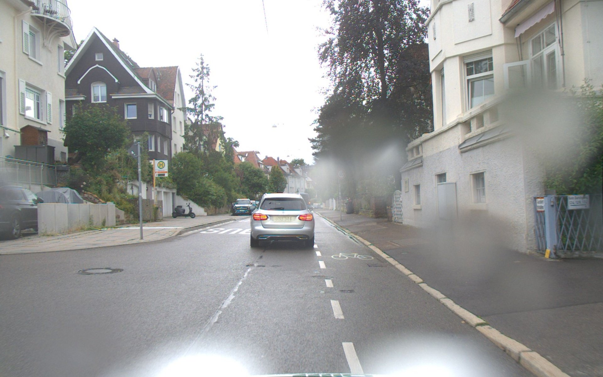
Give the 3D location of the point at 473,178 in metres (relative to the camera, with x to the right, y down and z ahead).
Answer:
(4.15, -0.16, 12.61)

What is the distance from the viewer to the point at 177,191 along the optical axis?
48761 mm

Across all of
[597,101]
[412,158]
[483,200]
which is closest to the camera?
[597,101]

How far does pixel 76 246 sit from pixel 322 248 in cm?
687

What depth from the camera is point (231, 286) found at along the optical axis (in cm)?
792

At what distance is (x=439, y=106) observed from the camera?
51.9 feet

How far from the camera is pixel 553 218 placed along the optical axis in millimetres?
9008

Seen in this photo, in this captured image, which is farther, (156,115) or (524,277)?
(156,115)

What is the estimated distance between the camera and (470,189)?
12.8 m

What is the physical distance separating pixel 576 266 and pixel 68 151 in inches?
1156

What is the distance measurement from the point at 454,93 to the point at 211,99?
45.4 metres

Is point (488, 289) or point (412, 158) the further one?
point (412, 158)

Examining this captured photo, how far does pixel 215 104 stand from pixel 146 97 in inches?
414

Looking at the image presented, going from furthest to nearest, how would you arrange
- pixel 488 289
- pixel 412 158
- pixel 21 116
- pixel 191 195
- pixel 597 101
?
pixel 191 195 > pixel 21 116 > pixel 412 158 > pixel 597 101 > pixel 488 289

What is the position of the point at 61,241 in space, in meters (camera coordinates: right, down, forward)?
(-7.51, 1.63, 15.56)

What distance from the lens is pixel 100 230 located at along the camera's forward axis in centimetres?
1963

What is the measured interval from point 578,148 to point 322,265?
515cm

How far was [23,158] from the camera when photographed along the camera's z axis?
24.3 meters

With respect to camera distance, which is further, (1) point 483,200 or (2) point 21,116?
(2) point 21,116

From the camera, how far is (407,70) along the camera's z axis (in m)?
21.5

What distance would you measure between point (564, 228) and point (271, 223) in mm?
6762

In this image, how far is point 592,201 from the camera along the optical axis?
927 cm

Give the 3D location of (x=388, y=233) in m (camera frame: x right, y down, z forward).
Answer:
(2.76, 1.54, 17.05)
